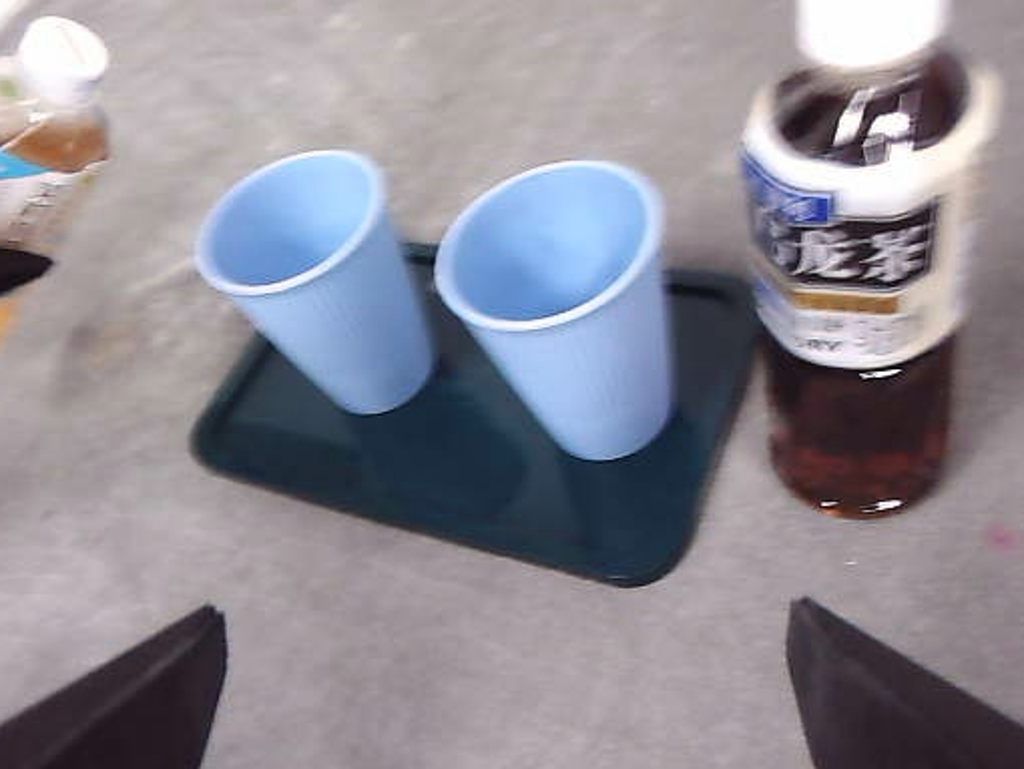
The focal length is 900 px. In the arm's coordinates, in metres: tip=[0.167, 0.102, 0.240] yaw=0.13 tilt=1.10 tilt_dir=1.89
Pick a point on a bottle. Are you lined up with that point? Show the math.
Bottle: at (17, 137)
Going straight down, the gripper lands: below the picture
Gap right in the picture ~ -0.228 m
Gap up in the picture ~ 0.273 m
Picture right, in the arm's axes = (cos(yaw), sin(yaw)) = (cos(0.13), sin(0.13)) = (0.992, 0.130)
Picture up, in the arm's axes = (-sin(yaw), cos(yaw)) = (-0.130, 0.992)
Move = gap right * picture right + gap up * picture up = -0.228 * (0.992, 0.130) + 0.273 * (-0.130, 0.992) = (-0.262, 0.241) m
New position = tip + move = (0.167, 0.102) + (-0.262, 0.241) = (-0.095, 0.343) m
Distance to move = sqrt((-0.262)**2 + 0.241**2) = 0.356 m
Lined up (within 0.02 m)? 0.356 >= 0.02, so no
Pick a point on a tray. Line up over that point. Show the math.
Tray: at (470, 468)
Going straight down, the gripper lands: below the picture
Gap right in the picture ~ -0.091 m
Gap up in the picture ~ 0.189 m
Picture right, in the arm's axes = (cos(yaw), sin(yaw)) = (cos(0.13), sin(0.13)) = (0.992, 0.130)
Picture up, in the arm's axes = (-sin(yaw), cos(yaw)) = (-0.130, 0.992)
Move = gap right * picture right + gap up * picture up = -0.091 * (0.992, 0.130) + 0.189 * (-0.130, 0.992) = (-0.115, 0.176) m
New position = tip + move = (0.167, 0.102) + (-0.115, 0.176) = (0.052, 0.278) m
Distance to move = sqrt((-0.115)**2 + 0.176**2) = 0.210 m
Lined up before the move (within 0.02 m)? 0.210 >= 0.02, so no
